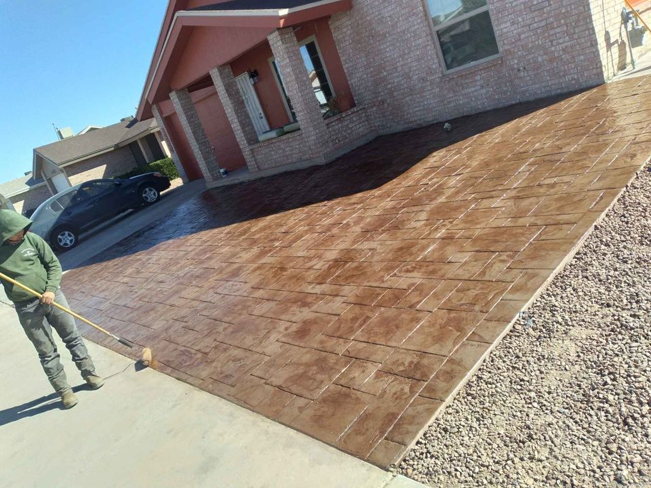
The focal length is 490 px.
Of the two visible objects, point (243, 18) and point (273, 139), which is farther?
point (273, 139)

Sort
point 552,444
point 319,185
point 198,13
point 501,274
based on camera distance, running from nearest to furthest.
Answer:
point 552,444 → point 501,274 → point 319,185 → point 198,13

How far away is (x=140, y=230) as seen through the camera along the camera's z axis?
13.3m

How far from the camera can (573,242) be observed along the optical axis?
4051 mm

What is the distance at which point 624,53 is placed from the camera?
8.44 meters

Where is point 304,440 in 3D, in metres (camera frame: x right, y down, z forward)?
(-0.14, 1.28, 3.23)

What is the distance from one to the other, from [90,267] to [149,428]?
8.49m

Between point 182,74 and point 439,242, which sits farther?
point 182,74

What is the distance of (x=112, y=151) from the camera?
94.2 feet

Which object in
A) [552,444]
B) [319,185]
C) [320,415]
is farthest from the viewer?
[319,185]

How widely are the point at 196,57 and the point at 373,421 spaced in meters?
12.6

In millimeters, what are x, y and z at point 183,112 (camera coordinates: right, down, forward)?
(-4376, -4063, 15227)

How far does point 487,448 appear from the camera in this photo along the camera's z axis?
2635 mm

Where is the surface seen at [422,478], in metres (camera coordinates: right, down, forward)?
(0.51, 1.25, 2.62)

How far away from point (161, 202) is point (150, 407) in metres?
13.2

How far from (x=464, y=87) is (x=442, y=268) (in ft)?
21.0

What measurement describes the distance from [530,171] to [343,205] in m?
2.86

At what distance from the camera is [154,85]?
14828mm

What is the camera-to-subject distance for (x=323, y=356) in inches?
160

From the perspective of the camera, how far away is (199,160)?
15617mm

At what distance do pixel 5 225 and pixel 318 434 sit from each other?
3727 millimetres

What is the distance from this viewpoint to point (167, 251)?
980 centimetres

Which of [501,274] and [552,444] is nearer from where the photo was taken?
[552,444]
